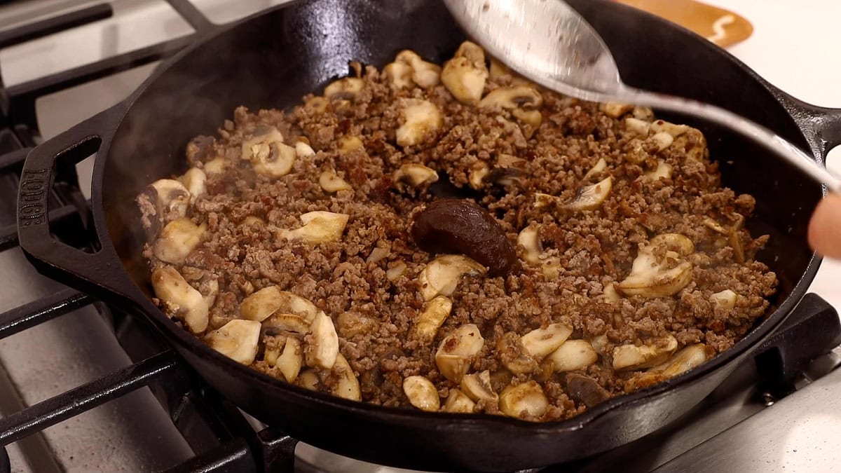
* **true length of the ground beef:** 29.0 centimeters
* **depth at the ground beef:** 58.8 centimeters
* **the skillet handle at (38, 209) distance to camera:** 49.0 centimeters
